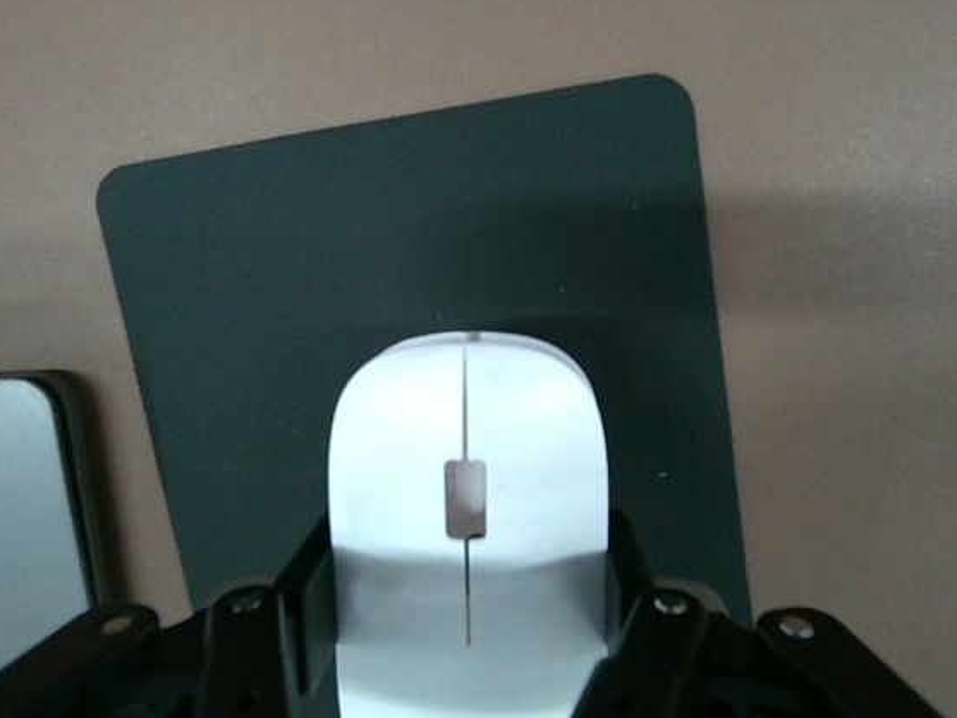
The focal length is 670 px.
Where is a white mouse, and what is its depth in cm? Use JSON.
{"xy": [468, 456], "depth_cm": 13.0}
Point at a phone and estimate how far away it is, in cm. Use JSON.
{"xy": [33, 555], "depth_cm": 18.5}
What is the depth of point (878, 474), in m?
0.182
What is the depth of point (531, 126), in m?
0.172
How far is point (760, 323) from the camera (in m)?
0.178
